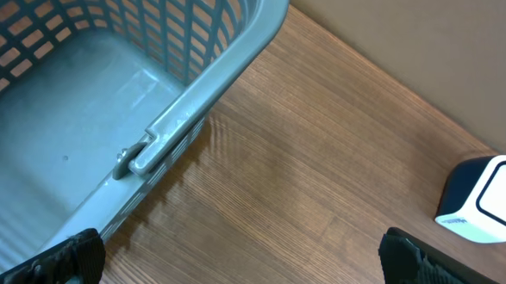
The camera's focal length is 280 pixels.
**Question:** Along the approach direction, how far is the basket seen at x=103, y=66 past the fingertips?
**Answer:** 13.5 in.

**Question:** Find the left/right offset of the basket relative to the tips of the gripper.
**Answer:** Left: 8.0 in.

